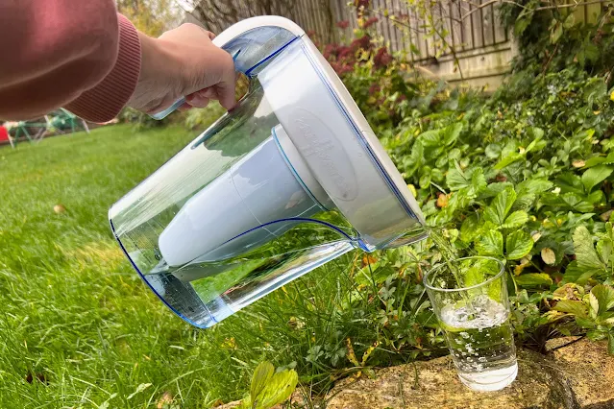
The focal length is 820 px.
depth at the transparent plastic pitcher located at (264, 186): 74.1 cm.
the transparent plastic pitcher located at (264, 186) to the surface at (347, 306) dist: 27.8 cm.
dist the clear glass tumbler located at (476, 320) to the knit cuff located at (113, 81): 39.9 cm.
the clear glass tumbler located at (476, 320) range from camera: 77.9 cm.
